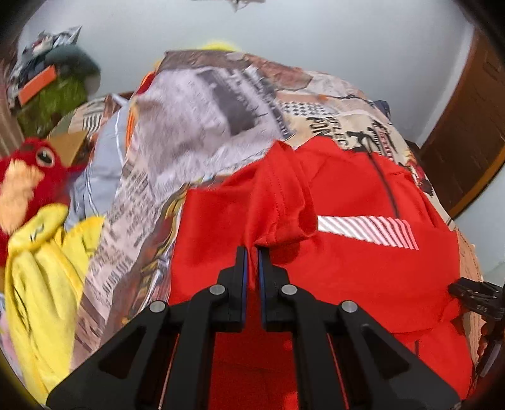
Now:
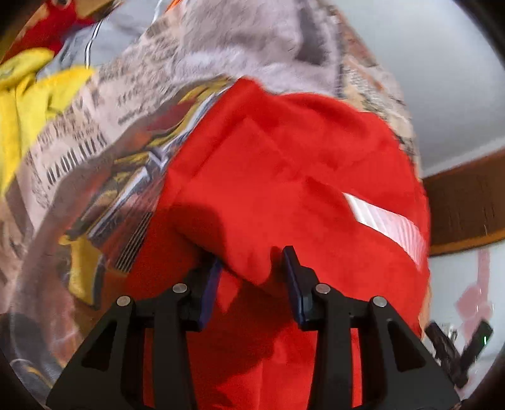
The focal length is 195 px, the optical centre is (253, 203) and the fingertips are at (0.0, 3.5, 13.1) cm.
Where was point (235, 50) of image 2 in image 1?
[186, 156]
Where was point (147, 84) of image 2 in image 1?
[141, 213]
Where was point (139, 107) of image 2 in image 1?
[143, 231]
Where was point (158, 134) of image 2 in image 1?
[160, 245]
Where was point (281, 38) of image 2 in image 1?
[210, 128]
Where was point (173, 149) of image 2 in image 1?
[170, 252]
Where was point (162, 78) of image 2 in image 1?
[148, 204]
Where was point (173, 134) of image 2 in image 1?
[168, 242]
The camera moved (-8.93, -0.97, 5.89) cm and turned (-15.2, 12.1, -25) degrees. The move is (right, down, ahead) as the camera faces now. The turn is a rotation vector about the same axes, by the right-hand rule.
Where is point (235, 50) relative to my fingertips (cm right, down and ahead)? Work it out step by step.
Match in image 1: (186, 156)
Lens distortion: noticeable, but triangulation still works here
With the camera's turn undone = (186, 156) rotated by (15.2, -12.1, 25) degrees = (170, 48)
Shift in x = 170 − 235 = -65 px
Pixels from centre = 170 − 253 = -83 px
Depth = (focal length × move right − pixels from centre × move ahead) ÷ shift = (195 × (-8.93) − (-83) × 5.89) ÷ (-65) = (-1741.35 − (-488.87)) ÷ (-65) = -1252.48 ÷ (-65) = 19.3 cm
Right of the camera ≈ -2.3 cm
Down from the camera ≈ -19.9 cm
From the fingertips = (right, down, depth) − fingertips = (-2.3, -19.9, 19.3) − (0.0, 3.5, 13.1) = (-2.3, -23.4, 6.2) cm
Is that point where the fingertips would close? no
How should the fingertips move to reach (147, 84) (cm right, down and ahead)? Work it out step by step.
Match in image 1: (141, 213)
Lens distortion: too large to triangulate
Depth by eye ≈ 15.0 cm
Right of the camera ≈ -10.8 cm
Down from the camera ≈ -12.2 cm
From the fingertips = (right, down, depth) − fingertips = (-10.8, -12.2, 15.0) − (0.0, 3.5, 13.1) = (-10.8, -15.7, 1.9) cm
Is that point where the fingertips would close? no
